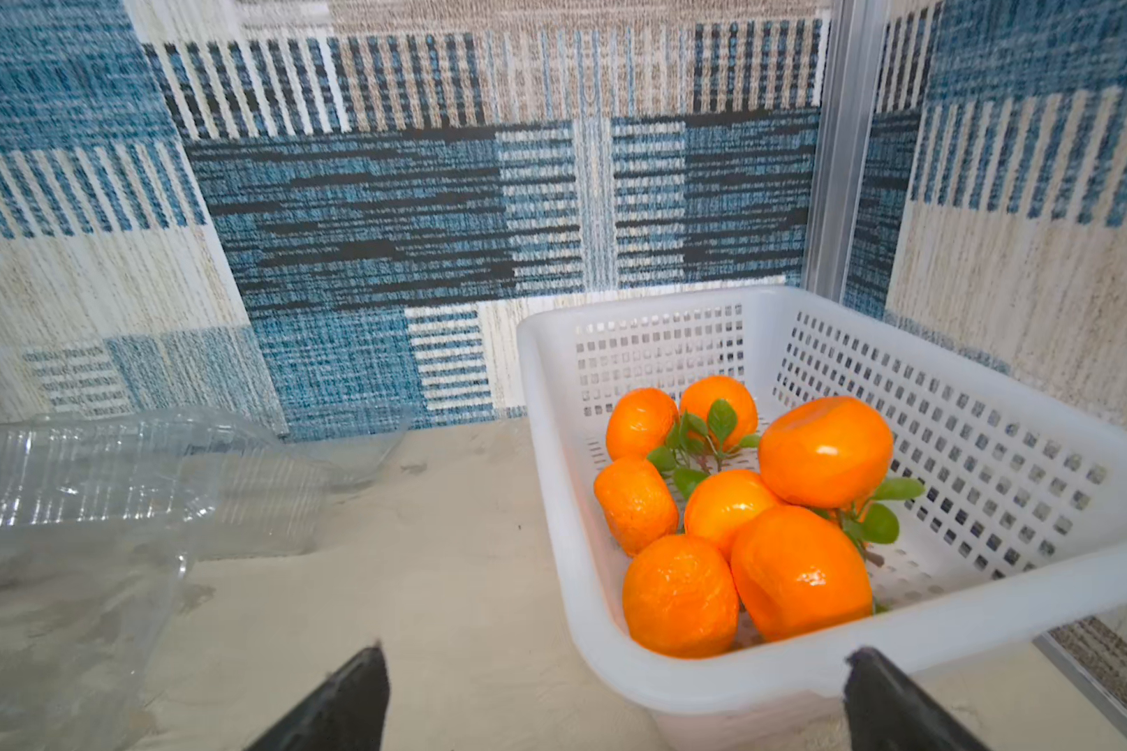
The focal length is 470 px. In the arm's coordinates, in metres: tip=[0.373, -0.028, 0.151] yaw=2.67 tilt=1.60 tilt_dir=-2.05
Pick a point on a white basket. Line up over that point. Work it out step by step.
White basket: at (1061, 518)
Spot straight below the gripper: below the picture
Error right in the picture ≈ 0.215 m
Error up in the picture ≈ 0.128 m
Picture right, in the arm's axes = (cos(yaw), sin(yaw)) = (cos(2.67), sin(2.67)) = (-0.891, 0.454)
Picture up, in the arm's axes = (-sin(yaw), cos(yaw)) = (-0.454, -0.891)
Move = error right × picture right + error up × picture up = 0.215 × (-0.891, 0.454) + 0.128 × (-0.454, -0.891) = (-0.250, -0.016) m
Target = tip + move = (0.373, -0.028) + (-0.250, -0.016) = (0.123, -0.044) m
Distance to move = √((-0.250)² + (-0.016)²) = 0.251 m
Lined up to begin with (within 0.02 m)? 0.251 ≥ 0.02, so no
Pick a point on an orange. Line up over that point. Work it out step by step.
Orange: at (679, 597)
Spot straight below the gripper: below the picture
Error right in the picture ≈ 0.023 m
Error up in the picture ≈ 0.100 m
Picture right, in the arm's axes = (cos(yaw), sin(yaw)) = (cos(2.67), sin(2.67)) = (-0.891, 0.454)
Picture up, in the arm's axes = (-sin(yaw), cos(yaw)) = (-0.454, -0.891)
Move = error right × picture right + error up × picture up = 0.023 × (-0.891, 0.454) + 0.100 × (-0.454, -0.891) = (-0.066, -0.079) m
Target = tip + move = (0.373, -0.028) + (-0.066, -0.079) = (0.307, -0.107) m
Distance to move = √((-0.066)² + (-0.079)²) = 0.103 m
Lined up to begin with (within 0.02 m)? 0.103 ≥ 0.02, so no
